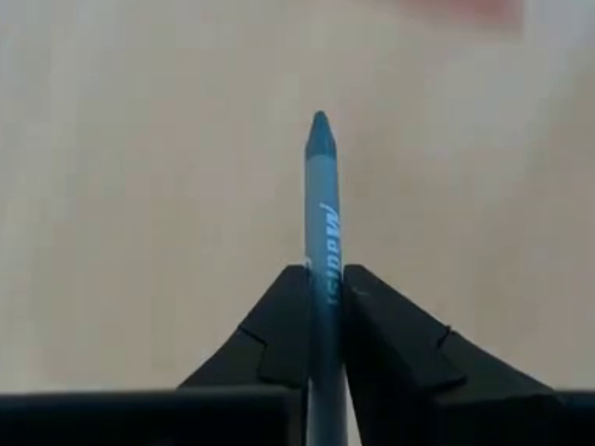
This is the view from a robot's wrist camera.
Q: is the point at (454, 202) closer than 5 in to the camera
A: No.
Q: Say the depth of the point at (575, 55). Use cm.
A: Around 17.2 cm.
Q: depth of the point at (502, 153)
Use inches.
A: Around 7.0 in.
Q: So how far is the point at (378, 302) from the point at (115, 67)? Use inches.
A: Around 6.1 in.
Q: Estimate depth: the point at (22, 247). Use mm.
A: Around 202 mm.
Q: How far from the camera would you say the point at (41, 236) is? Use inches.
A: Around 7.9 in.
